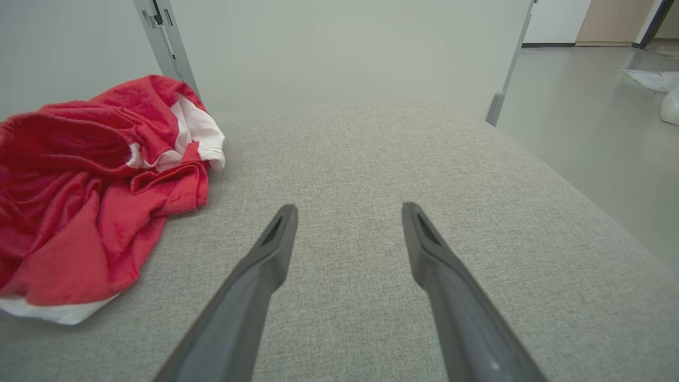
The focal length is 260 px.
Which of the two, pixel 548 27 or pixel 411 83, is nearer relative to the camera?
pixel 411 83

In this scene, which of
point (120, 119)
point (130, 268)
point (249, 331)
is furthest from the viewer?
point (120, 119)

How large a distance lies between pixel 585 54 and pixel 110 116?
423.5 centimetres

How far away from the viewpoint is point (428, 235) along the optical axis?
91 mm

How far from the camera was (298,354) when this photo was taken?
157mm

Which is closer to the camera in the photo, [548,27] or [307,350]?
[307,350]

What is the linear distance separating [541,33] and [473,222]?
3733 millimetres

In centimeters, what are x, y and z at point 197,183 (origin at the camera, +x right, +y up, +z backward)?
(-12.5, 0.6, -23.0)

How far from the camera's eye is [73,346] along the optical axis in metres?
0.155

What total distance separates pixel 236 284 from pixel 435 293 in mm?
56

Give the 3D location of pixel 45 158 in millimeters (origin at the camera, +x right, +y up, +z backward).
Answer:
(-231, 25, -195)

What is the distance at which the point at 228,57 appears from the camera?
684 mm

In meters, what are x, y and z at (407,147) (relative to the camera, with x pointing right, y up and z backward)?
(0.087, 0.055, -0.328)

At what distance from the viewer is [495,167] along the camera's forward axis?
0.297 m

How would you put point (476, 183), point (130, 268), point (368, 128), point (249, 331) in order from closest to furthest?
1. point (249, 331)
2. point (130, 268)
3. point (476, 183)
4. point (368, 128)

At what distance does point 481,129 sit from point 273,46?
0.568 m

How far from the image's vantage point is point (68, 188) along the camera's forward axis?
0.650 feet

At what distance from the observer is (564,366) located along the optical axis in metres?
0.153

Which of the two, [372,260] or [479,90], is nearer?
[372,260]

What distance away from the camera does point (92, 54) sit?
2.041 feet

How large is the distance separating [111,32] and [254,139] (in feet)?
1.988

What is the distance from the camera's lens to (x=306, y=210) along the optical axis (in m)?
0.239

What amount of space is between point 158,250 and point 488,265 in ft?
0.849
